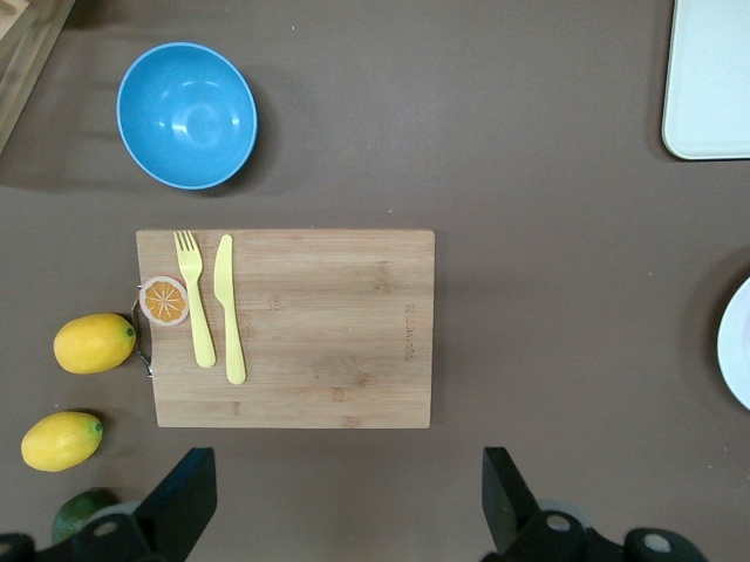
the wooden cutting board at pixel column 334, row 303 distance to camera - 51.2 centimeters
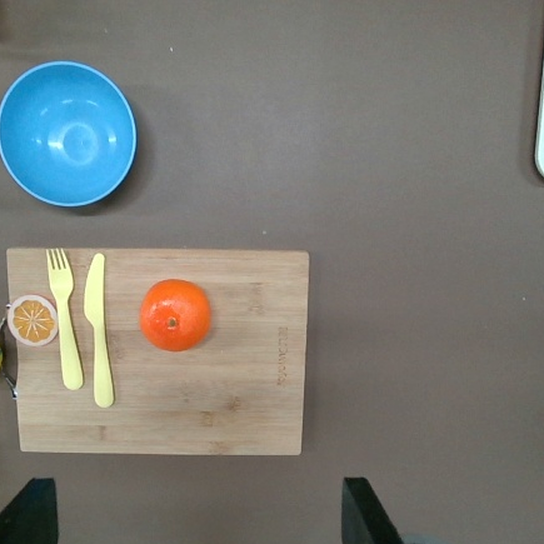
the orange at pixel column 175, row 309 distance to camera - 47.9 centimeters
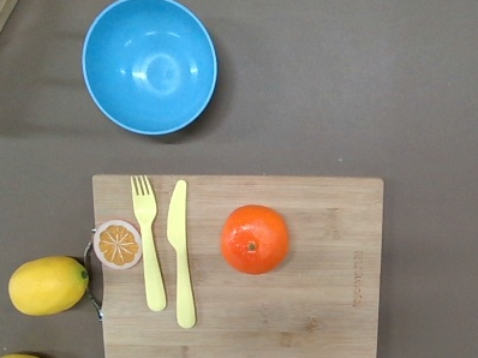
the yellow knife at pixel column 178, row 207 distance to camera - 52.6 centimeters
